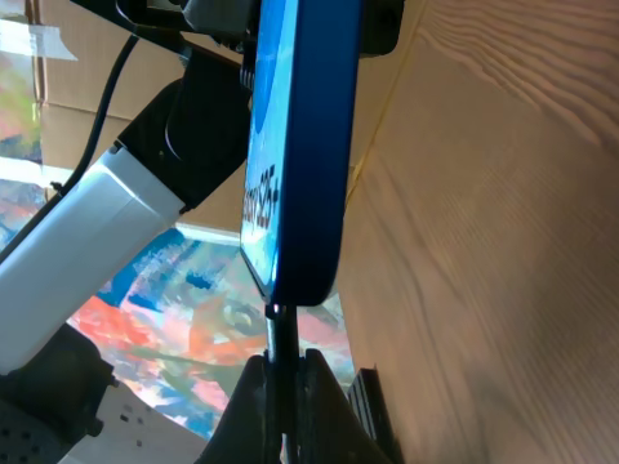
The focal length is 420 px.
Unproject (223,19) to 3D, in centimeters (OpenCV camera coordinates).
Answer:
(-2.7, -6.5, 12.6)

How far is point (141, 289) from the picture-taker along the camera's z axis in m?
0.962

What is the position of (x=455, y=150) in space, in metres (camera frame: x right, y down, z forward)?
(0.167, -0.094, 0.497)

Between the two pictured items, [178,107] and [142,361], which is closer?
[178,107]

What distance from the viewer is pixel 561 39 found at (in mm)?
368

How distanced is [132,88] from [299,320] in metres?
0.651

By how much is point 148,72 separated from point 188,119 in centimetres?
54.3

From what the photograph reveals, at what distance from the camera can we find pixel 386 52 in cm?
14.8

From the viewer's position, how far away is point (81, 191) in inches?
9.07

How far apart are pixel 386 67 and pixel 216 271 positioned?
555 mm

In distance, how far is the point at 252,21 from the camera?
0.417ft

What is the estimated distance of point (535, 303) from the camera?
1.119 ft

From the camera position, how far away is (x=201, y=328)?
3.419ft

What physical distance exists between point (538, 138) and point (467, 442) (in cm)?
27.3

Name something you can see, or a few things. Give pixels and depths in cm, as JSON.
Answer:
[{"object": "connector", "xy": [275, 321], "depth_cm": 9.2}]

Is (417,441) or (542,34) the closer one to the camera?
(542,34)

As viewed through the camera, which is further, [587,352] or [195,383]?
[195,383]

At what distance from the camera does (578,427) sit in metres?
0.287
